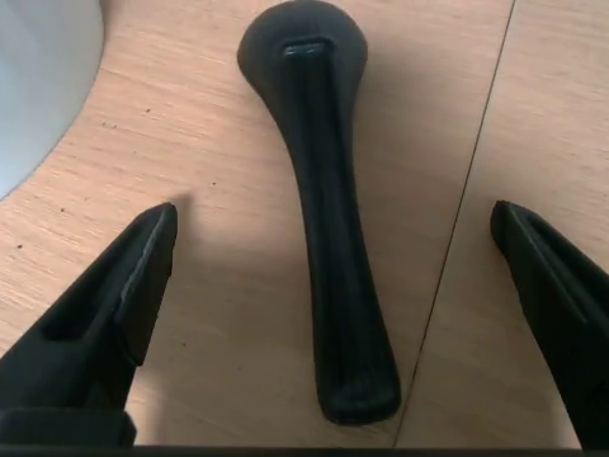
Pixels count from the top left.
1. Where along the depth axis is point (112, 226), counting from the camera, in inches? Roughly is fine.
5 in
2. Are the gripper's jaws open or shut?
The gripper's jaws are open.
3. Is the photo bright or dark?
Bright
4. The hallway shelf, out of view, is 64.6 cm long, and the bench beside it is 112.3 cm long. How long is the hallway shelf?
The hallway shelf is 64.6 cm long.
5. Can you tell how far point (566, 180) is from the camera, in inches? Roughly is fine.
5 in
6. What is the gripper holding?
Nothing
